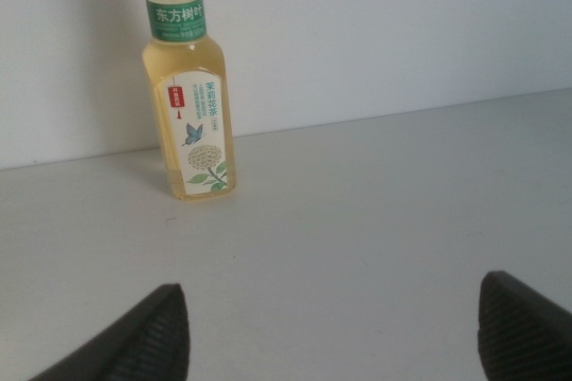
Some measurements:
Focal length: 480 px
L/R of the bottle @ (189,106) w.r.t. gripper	left
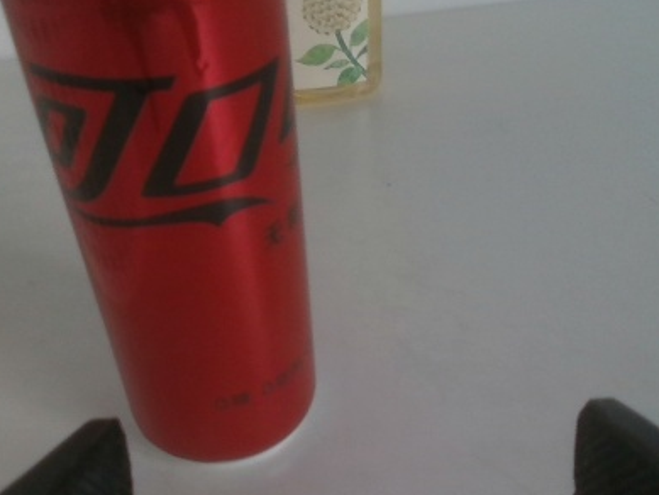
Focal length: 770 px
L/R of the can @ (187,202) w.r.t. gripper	left
